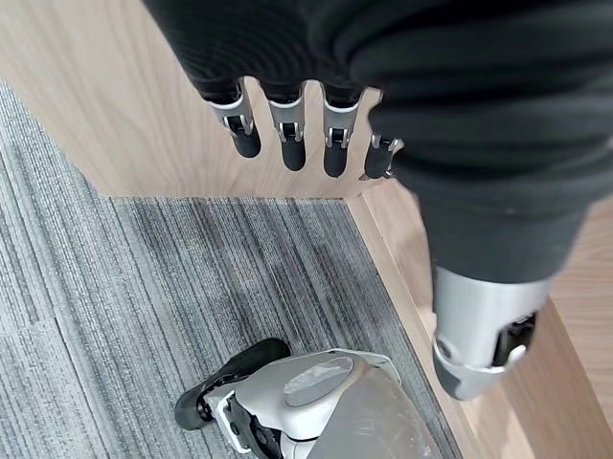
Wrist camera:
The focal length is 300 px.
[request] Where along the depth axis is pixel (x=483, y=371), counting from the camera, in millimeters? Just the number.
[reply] 84
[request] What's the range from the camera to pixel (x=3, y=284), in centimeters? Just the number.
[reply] 41.7
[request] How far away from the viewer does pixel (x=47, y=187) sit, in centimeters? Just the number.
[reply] 46.4
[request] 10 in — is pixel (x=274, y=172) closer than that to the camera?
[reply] No.
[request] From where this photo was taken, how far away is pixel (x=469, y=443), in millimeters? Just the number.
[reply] 561
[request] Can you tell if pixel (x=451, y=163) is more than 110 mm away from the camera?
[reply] No.
